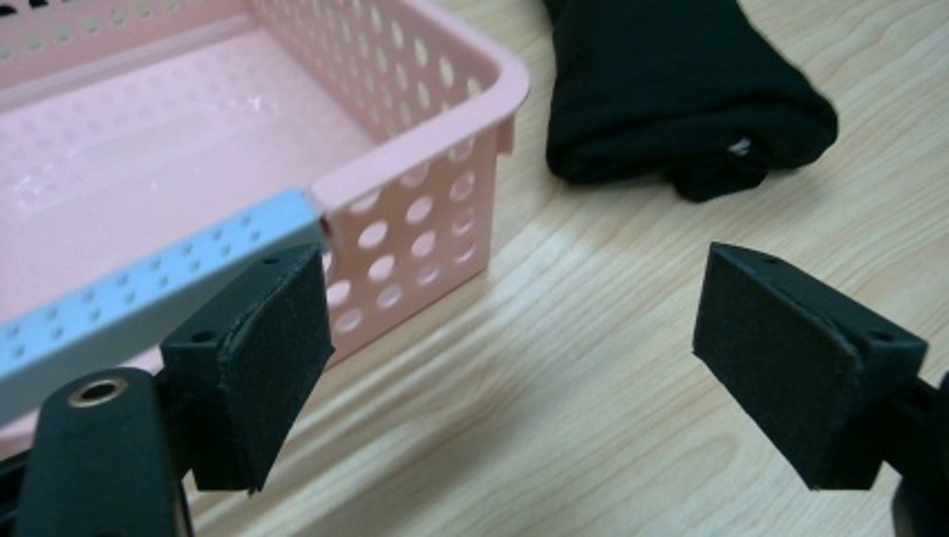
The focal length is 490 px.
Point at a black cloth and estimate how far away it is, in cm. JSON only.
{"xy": [683, 104], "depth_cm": 17.9}
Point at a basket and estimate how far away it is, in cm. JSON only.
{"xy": [307, 117], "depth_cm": 25.0}
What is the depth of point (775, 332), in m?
0.079
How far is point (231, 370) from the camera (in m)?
0.066
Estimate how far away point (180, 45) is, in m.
0.299
